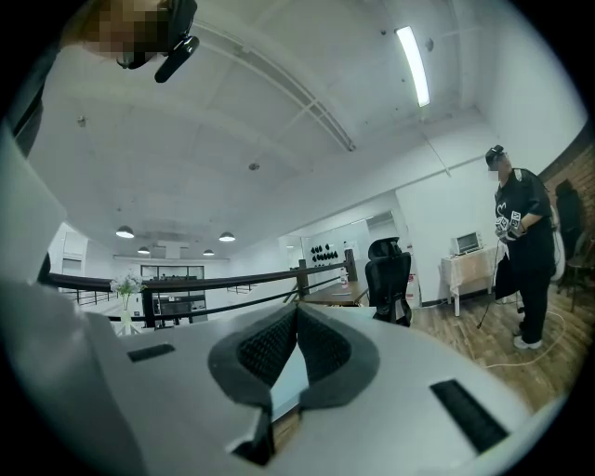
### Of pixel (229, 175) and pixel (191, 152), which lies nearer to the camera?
pixel (191, 152)

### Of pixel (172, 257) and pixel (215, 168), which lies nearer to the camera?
pixel (215, 168)

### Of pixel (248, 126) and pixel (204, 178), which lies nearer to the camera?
pixel (248, 126)

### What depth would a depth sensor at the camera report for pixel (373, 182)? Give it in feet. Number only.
8

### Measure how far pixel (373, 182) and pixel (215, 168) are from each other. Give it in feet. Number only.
11

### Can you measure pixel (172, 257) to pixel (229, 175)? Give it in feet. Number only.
15

